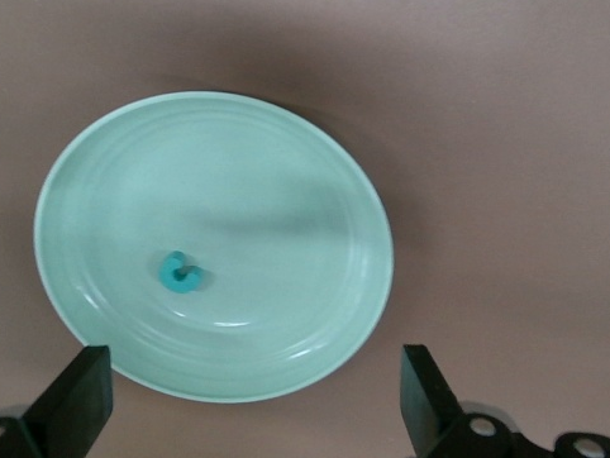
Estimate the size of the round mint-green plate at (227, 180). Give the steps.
True size ≈ 19.4 cm
Edges: (36, 247), (391, 247)
Apparent size = 391 - 36 = 355 px
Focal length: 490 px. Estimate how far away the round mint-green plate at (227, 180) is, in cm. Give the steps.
Depth = focal length * true size / apparent size = 490 * 19.4 / 355 = 26.8 cm
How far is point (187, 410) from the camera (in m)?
0.34
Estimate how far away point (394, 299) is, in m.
0.30
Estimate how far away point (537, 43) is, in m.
0.25
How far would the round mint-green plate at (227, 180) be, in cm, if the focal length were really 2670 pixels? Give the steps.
Depth = focal length * true size / apparent size = 2670 * 19.4 / 355 = 145.9 cm
